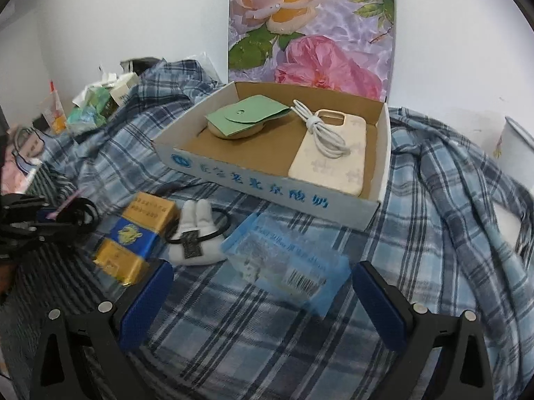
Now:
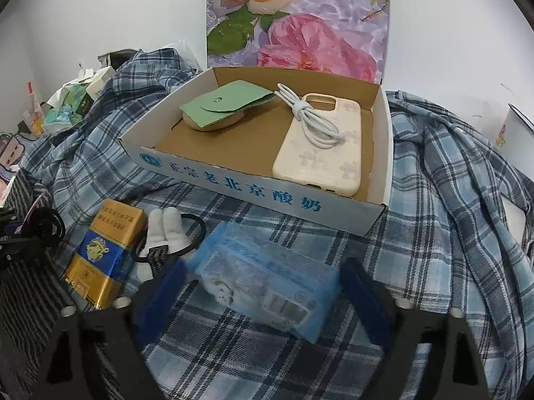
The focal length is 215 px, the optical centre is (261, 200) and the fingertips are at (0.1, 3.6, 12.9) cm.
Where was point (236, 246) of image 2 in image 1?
[265, 232]
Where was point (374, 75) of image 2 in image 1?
[380, 93]
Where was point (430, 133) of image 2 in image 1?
[427, 145]
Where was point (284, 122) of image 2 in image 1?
[299, 134]
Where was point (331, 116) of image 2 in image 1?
[339, 130]
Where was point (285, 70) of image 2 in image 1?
[300, 87]
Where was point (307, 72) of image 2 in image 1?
[320, 90]
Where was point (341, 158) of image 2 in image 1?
[347, 166]
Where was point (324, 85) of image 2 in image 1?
[334, 102]
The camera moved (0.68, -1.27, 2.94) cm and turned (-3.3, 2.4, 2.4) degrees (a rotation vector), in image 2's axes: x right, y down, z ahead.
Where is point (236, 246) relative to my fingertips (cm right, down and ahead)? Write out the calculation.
Match in image 1: (265, 232)
Lens distortion: small
Corrected for the turn = (265, 232) rotated by (3.3, -2.4, -2.4) degrees = (257, 219)
Disparity in y = 219 - 246 = -27 px
Pixels from centre = 219 - 200 = 19 px
Depth = (focal length · move down - pixels from centre · move ahead) / disparity = (215 · (-1.27) - 19 · 2.94) / (-27) = (-273.05 - 55.86) / (-27) = -328.91 / (-27) = 12.2 cm
Right of the camera = (x - centre x) · depth / focal length = (236 - 261) · 12.2 / 215 = -1.4 cm
Down from the camera = (y - centre y) · depth / focal length = (246 - 200) · 12.2 / 215 = 2.6 cm
Offset = (right, down, depth) - fingertips = (-1.4, 2.6, 12.2) - (0.1, 3.6, 12.9) = (-1.5, -1.0, -0.7) cm
Between the fingers? maybe
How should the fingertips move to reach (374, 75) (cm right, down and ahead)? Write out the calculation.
Match in image 1: (380, 93)
Lens distortion: too large to triangulate
Depth ≈ 21.6 cm
Right of the camera ≈ 14.7 cm
Down from the camera ≈ -16.3 cm
Offset = (right, down, depth) - fingertips = (14.7, -16.3, 21.6) - (0.1, 3.6, 12.9) = (14.6, -19.9, 8.7) cm
Between the fingers? no
